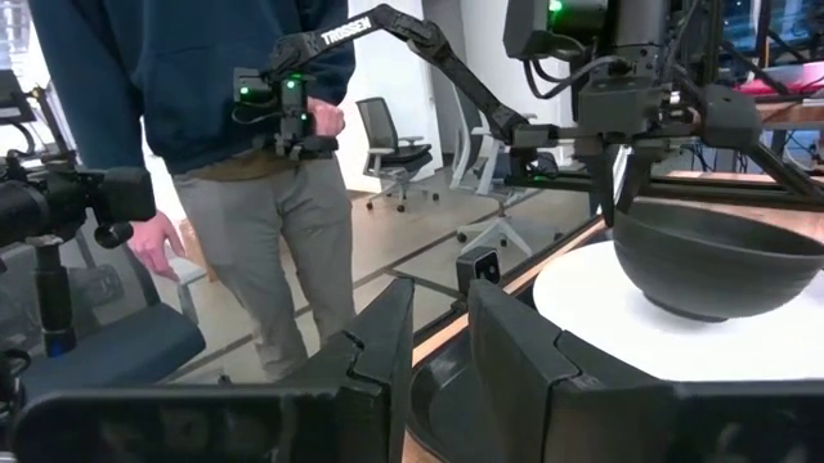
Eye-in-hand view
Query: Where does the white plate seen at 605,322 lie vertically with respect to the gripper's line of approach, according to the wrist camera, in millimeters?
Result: Down by 165 mm.
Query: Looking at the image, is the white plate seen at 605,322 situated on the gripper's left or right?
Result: Right.
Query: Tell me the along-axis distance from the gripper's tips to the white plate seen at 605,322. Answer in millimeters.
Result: 246 mm.
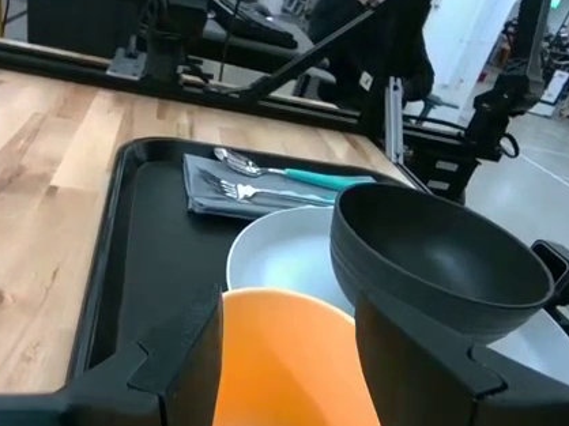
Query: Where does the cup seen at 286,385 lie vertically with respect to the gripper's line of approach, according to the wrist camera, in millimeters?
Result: Down by 93 mm.
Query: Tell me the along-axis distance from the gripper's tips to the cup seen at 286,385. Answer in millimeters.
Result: 82 mm.
